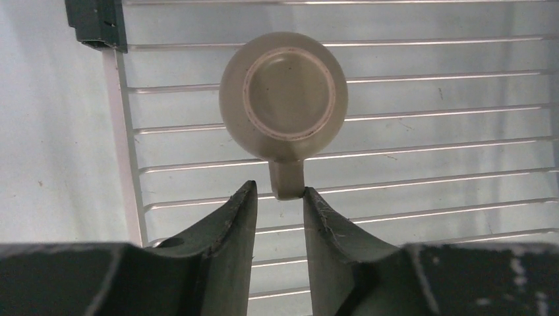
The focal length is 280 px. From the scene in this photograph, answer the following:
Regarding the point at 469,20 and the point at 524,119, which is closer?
the point at 469,20

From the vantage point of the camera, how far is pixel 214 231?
0.086 m

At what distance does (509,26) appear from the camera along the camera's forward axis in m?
0.232

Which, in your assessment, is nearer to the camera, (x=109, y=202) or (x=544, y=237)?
(x=109, y=202)

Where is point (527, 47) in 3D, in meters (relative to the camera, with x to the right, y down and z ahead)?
(0.208, -0.094, 0.237)

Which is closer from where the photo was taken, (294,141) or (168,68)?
(294,141)

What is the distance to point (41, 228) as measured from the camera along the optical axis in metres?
0.213

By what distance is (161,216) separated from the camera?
0.223 metres

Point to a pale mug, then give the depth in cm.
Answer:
(285, 85), 11.7 cm

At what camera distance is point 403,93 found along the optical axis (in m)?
0.230

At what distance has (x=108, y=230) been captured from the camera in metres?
0.219

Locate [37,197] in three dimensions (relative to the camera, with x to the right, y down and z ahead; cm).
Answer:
(-18.1, 2.9, 20.9)

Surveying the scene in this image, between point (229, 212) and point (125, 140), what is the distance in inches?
3.28

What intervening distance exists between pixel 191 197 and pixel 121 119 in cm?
9.4

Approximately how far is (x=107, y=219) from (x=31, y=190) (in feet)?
0.185

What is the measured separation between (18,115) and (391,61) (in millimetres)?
279

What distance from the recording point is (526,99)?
245 mm

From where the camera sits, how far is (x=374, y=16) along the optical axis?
0.218m
